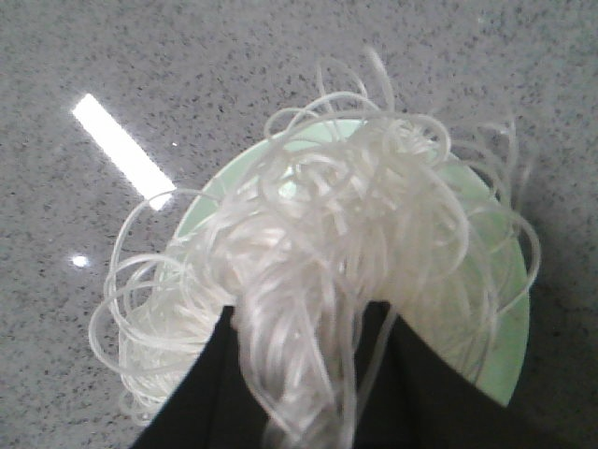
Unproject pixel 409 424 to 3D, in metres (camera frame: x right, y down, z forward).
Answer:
(0.020, 0.036, 0.080)

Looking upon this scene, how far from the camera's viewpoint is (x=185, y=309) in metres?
0.154

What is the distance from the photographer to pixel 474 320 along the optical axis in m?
0.180

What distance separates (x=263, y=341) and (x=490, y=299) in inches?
4.64

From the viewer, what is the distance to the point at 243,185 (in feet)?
0.529

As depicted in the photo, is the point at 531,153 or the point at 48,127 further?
the point at 48,127

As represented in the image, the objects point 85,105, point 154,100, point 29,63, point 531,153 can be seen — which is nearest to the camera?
point 531,153

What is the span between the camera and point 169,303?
0.163 metres

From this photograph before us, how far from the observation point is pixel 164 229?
0.921 ft

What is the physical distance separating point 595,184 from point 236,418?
0.191m

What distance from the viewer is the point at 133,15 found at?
1.135ft

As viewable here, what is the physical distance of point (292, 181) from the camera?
148mm

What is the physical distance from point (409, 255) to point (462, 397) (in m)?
0.076

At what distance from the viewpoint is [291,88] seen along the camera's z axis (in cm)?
27.8

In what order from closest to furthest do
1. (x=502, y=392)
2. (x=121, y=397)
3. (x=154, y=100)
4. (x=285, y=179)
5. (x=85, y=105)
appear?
(x=285, y=179), (x=502, y=392), (x=121, y=397), (x=154, y=100), (x=85, y=105)

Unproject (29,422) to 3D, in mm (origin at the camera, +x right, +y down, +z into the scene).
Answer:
(-158, 124, 275)

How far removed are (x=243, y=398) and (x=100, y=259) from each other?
0.233 m

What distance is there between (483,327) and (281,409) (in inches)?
4.62

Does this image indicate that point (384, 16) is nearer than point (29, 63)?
Yes

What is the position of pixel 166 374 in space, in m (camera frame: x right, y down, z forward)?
(-0.045, 0.056, 0.161)

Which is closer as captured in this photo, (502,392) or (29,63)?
(502,392)

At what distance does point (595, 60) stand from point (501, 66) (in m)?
0.041

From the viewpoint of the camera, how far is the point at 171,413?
7.5 centimetres
